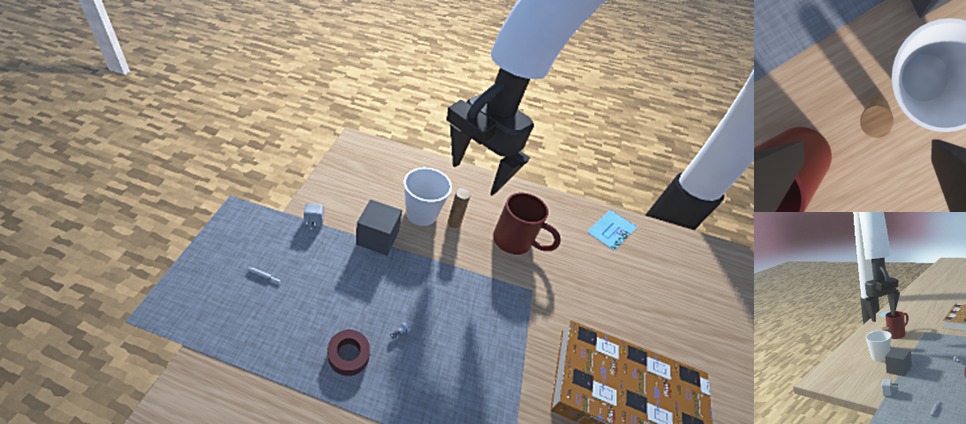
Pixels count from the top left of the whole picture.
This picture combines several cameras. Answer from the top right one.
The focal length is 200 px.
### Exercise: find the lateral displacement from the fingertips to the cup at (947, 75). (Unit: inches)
Around 3.1 in to the right.

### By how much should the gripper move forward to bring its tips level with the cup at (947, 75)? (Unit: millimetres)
105 mm ahead.

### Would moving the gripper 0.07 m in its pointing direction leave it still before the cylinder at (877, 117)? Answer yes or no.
No

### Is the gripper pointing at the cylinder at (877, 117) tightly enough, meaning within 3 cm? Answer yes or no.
Yes

